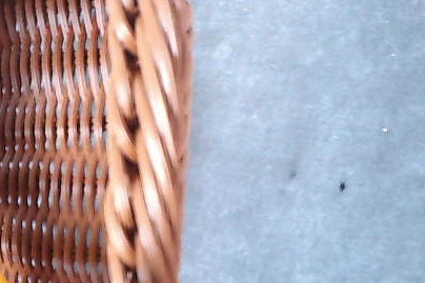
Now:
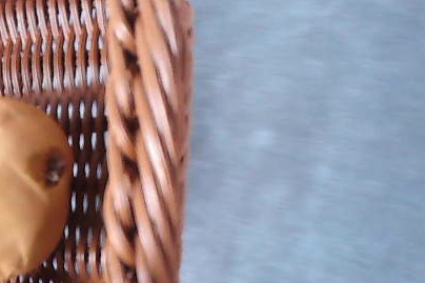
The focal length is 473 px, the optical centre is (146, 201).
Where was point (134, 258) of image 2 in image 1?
moved
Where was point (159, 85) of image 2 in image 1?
moved
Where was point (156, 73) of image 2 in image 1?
moved
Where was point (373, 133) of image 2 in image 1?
out of view
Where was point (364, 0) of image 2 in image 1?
out of view
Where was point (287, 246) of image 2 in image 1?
out of view
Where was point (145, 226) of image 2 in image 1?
moved
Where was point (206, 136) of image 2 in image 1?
out of view
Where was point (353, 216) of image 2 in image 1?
out of view
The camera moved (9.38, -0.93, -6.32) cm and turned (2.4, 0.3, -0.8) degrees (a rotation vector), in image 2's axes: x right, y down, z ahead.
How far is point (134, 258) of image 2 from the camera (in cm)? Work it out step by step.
Same point in image 1: it moved, so can't triangulate
Depth ≈ 9.6 cm
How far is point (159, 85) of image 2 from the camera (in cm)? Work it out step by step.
Same point in image 1: it moved, so can't triangulate
Depth ≈ 9.2 cm
